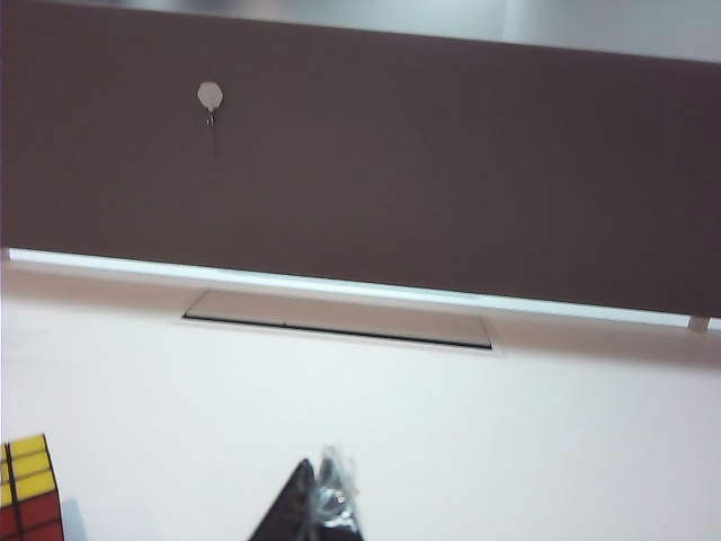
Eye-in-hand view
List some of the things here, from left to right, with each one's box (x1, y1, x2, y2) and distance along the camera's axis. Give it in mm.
- rubik's cube: [0, 435, 64, 541]; 261 mm
- white adhesive hook: [197, 81, 223, 127]; 646 mm

